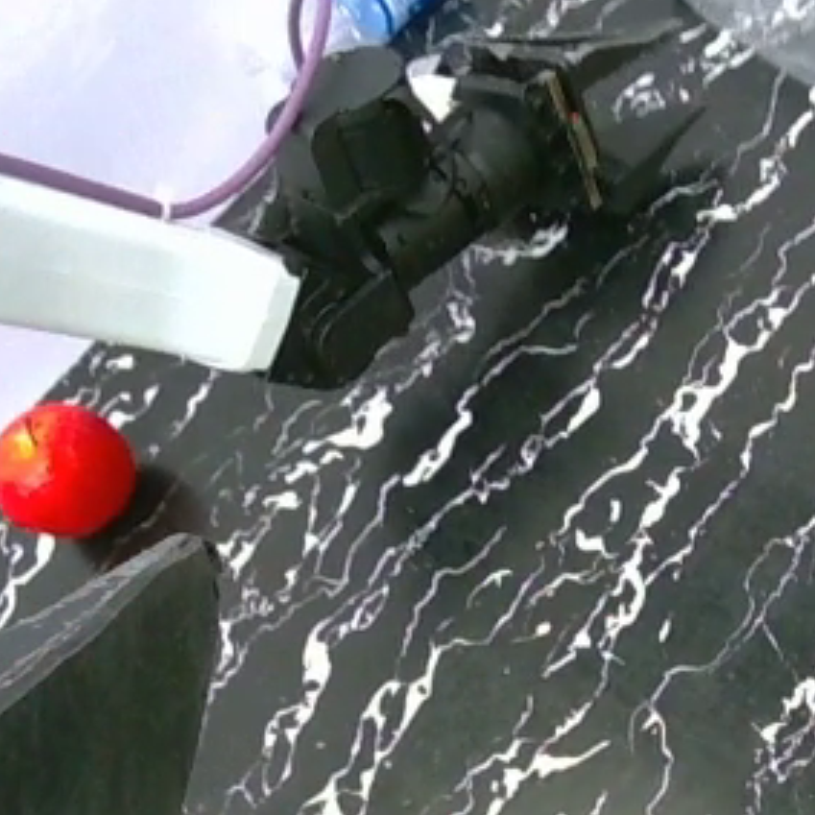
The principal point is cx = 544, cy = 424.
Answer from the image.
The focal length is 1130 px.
Query: Find the red apple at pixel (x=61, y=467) in the camera frame (x right, y down, z forward) and report its coordinates in centimeters.
Result: (-26.9, 2.4, 62.6)
